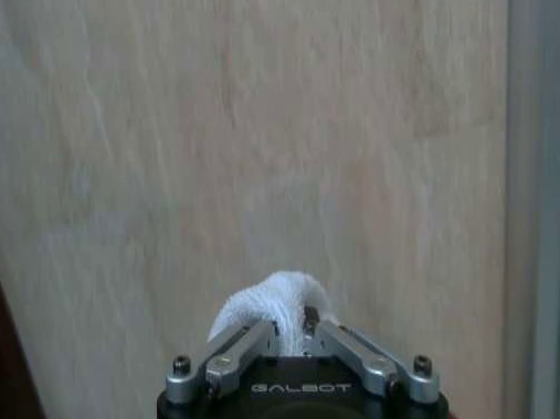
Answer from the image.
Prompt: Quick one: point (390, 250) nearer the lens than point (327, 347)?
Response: no

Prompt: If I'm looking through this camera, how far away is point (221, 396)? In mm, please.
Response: 127 millimeters

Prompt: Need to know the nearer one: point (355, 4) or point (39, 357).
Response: point (355, 4)

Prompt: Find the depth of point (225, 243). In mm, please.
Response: 340 millimeters

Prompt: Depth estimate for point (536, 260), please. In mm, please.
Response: 320 millimeters

